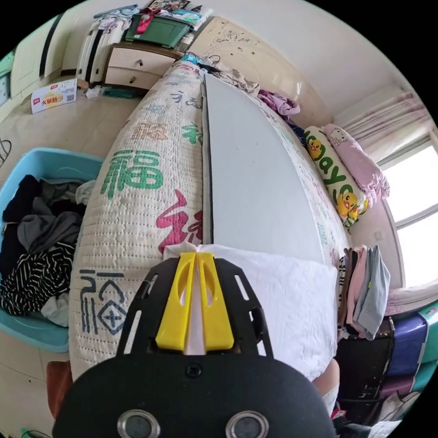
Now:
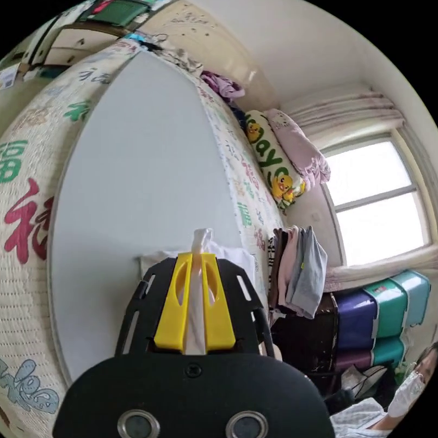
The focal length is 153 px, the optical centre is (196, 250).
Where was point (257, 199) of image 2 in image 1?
[328, 219]
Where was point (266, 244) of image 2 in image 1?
[338, 263]
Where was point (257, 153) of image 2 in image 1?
[321, 171]
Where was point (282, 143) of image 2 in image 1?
[343, 160]
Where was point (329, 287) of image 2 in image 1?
[389, 310]
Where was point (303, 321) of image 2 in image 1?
[362, 345]
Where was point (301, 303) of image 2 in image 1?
[365, 322]
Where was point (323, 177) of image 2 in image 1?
[383, 193]
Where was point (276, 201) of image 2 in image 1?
[341, 219]
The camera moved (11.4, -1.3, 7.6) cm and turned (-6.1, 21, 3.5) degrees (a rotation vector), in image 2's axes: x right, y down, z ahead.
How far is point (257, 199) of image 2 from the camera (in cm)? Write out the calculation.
Same point in image 1: (328, 219)
Lens distortion: too large to triangulate
Depth by eye ≈ 77.7 cm
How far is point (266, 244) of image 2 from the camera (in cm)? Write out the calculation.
Same point in image 1: (338, 263)
Lens distortion: too large to triangulate
Depth by eye ≈ 72.6 cm
